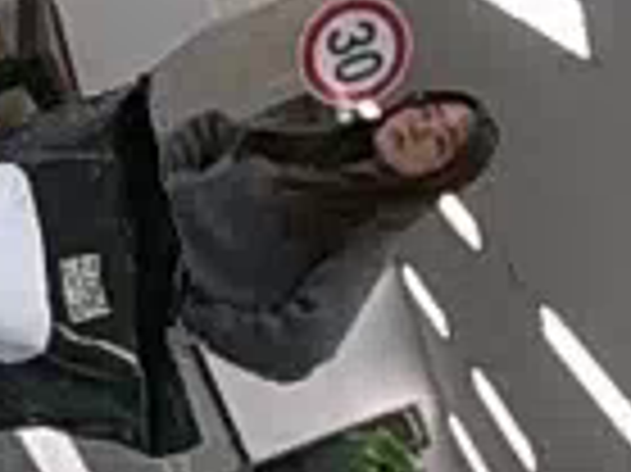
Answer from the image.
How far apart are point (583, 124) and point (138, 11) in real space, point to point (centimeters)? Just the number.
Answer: 325.8
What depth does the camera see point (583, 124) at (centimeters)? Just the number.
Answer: 443.3
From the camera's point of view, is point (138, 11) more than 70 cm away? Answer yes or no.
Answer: Yes.
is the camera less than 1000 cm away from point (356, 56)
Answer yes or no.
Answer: Yes.
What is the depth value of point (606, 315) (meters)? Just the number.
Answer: 4.927
